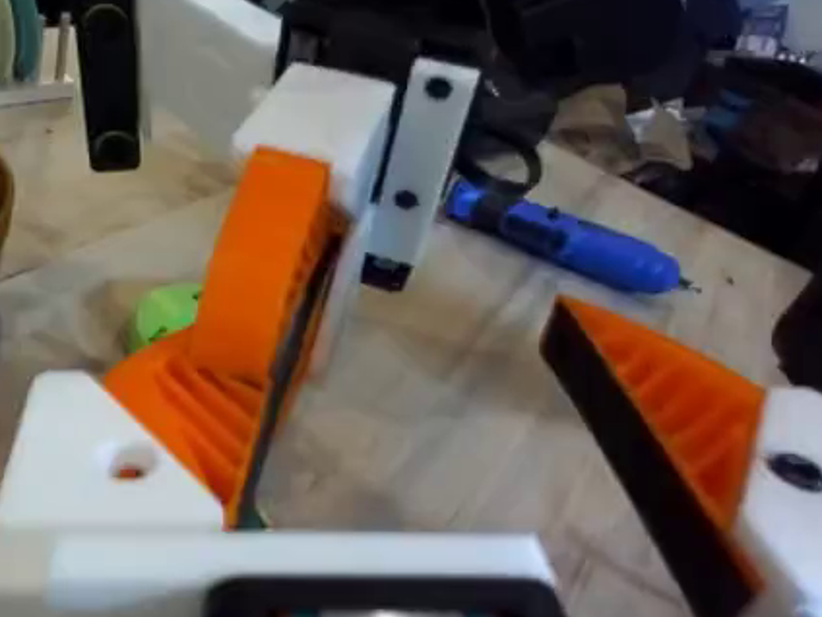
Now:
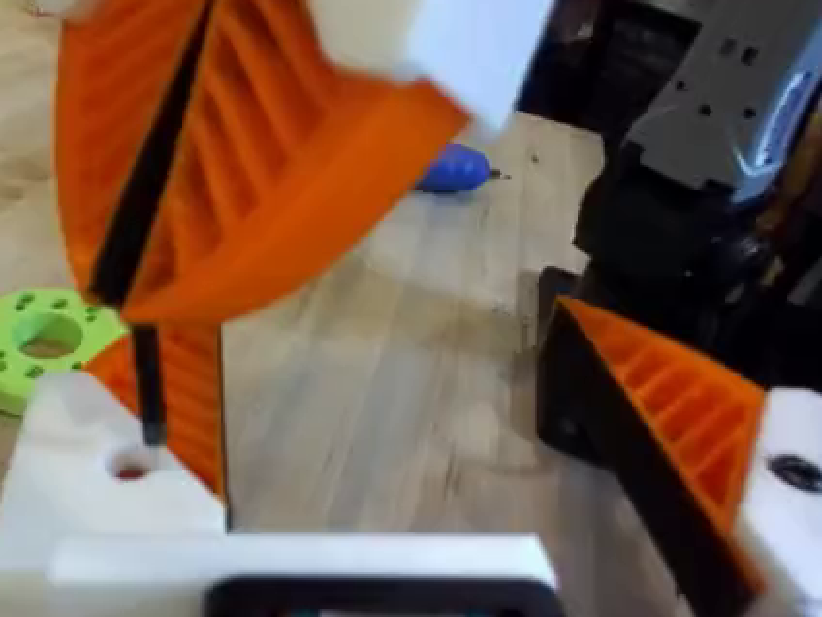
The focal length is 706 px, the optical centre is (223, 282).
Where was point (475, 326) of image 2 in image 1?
hidden
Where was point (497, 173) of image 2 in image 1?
[686, 284]
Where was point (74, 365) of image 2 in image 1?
hidden
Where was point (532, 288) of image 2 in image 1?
hidden
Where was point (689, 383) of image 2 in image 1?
on the gripper
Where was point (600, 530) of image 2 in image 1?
out of view
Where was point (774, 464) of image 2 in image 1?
on the gripper
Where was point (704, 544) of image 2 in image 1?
on the gripper
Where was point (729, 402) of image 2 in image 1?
on the gripper
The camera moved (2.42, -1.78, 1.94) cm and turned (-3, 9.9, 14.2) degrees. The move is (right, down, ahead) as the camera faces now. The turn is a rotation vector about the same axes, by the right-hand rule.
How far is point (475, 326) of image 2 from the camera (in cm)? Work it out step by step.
In image 1: hidden, so can't triangulate
Estimated depth ≈ 49.9 cm
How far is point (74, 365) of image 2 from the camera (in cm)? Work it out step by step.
In image 1: hidden, so can't triangulate
Estimated depth ≈ 37.6 cm
